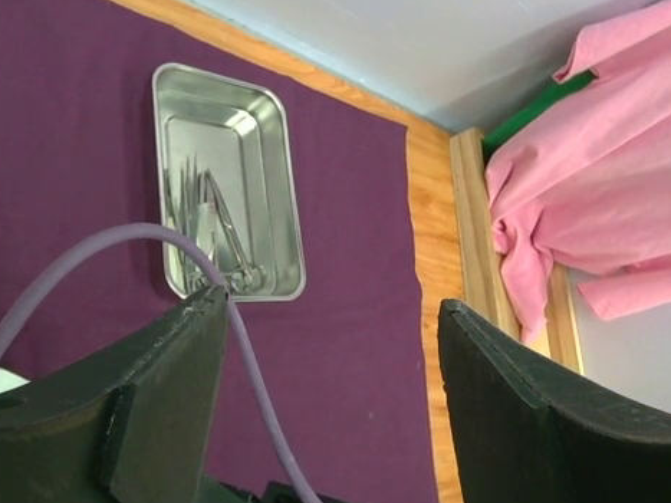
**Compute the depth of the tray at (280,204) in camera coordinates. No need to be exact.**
Roughly 618 mm

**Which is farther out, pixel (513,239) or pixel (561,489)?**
Pixel (513,239)

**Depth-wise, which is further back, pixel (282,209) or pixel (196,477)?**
Pixel (282,209)

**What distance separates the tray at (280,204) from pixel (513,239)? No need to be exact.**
Roughly 467 mm

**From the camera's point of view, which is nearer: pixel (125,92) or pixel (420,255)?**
Pixel (125,92)

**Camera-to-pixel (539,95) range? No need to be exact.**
Roughly 875 mm

